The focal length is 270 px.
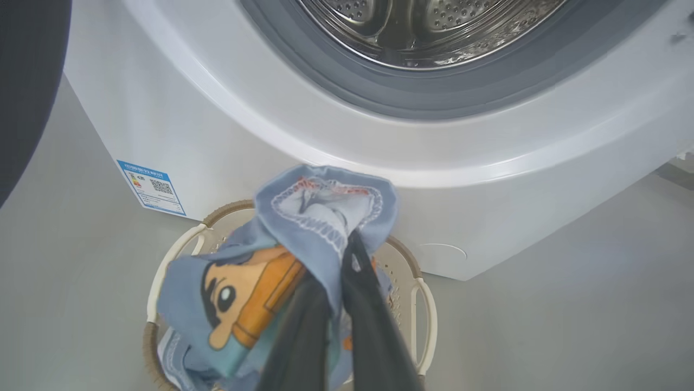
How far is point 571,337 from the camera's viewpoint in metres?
0.507

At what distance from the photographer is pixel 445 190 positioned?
0.304 meters

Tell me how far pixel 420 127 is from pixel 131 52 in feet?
0.842

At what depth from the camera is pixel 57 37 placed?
0.460ft

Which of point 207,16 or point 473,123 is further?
point 473,123

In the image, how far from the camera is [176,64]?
21.3 cm

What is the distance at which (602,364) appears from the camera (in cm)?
48.8

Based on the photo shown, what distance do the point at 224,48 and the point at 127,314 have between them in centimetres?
36.3

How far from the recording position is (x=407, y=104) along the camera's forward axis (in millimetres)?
245

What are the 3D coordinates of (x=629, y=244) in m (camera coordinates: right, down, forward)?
(0.848, 0.151, 0.749)

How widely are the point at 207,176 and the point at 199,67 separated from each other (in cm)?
14.4

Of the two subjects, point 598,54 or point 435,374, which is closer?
point 598,54

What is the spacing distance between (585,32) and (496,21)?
0.322m

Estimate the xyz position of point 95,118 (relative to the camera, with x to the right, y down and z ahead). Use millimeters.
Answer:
(-257, -77, 267)

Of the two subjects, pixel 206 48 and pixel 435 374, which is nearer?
pixel 206 48

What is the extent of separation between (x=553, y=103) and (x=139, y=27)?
0.341 metres

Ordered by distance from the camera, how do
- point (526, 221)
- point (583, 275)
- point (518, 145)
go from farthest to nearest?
1. point (583, 275)
2. point (526, 221)
3. point (518, 145)

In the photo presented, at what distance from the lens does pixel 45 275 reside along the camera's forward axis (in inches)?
13.59

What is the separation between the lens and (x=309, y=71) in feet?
0.744

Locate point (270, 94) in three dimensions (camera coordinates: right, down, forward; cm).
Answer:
(-6.8, -9.1, 24.6)

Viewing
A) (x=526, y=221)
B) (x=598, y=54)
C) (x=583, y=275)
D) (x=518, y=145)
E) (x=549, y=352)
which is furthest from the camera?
(x=583, y=275)

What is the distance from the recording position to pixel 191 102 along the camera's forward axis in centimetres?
24.1

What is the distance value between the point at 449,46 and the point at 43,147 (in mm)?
749
